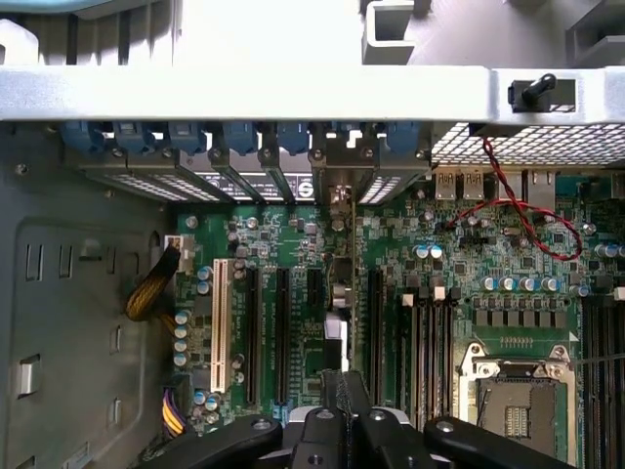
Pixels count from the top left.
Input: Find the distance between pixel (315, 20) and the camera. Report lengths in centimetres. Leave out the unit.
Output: 28.4
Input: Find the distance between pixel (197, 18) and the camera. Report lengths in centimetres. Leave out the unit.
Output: 28.9
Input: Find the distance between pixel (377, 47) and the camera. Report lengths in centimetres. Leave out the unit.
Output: 24.3
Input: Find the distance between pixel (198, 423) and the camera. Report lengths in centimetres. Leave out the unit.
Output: 25.8
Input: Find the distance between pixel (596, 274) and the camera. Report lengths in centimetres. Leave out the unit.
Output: 25.8
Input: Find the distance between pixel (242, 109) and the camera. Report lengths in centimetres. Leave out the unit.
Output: 11.3
